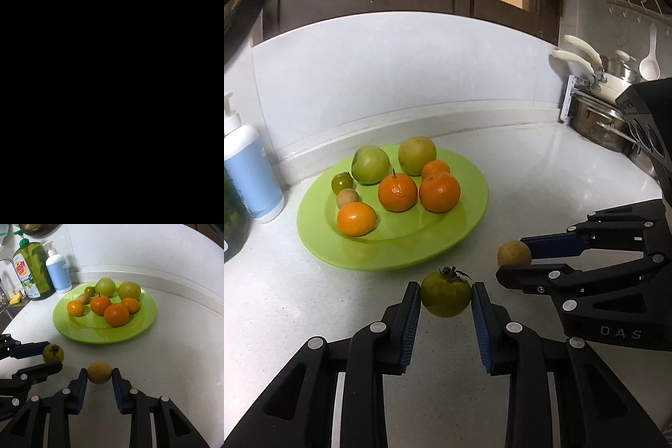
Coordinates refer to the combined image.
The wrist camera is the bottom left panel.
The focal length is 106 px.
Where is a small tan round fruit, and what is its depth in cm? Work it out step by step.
Pixel: (99, 372)
Opposite edges: (96, 384), (102, 360)
Apparent size = sqrt((102 - 96)**2 + (384 - 360)**2) = 25 px
True size ~ 2.8 cm
Distance from the camera = focal length * true size / apparent size = 106 * 2.8 / 25 = 11.9 cm
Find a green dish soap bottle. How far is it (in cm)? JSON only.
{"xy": [34, 270], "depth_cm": 22.1}
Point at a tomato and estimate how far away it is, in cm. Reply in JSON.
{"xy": [53, 353], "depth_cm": 11.6}
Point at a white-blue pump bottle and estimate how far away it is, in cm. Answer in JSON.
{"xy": [58, 272], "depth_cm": 24.4}
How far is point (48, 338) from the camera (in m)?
0.198
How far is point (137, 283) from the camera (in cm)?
27.6
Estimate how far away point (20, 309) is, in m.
0.390
